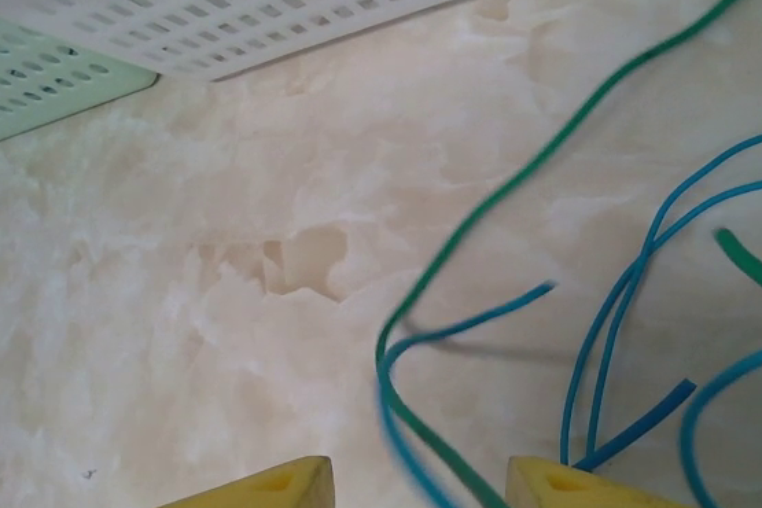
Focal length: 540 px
Prompt: In this view, is the pale green basket at (37,80) located to the left of the fingertips?
Response: Yes.

Prompt: Considering only vertical motion in the image, which direction moves the gripper toward the white basket at (199,11)?
Response: Up.

Prompt: Right or left: which way would the white basket at (199,11) need to move to be horizontally centred in the frame?
Response: Right.

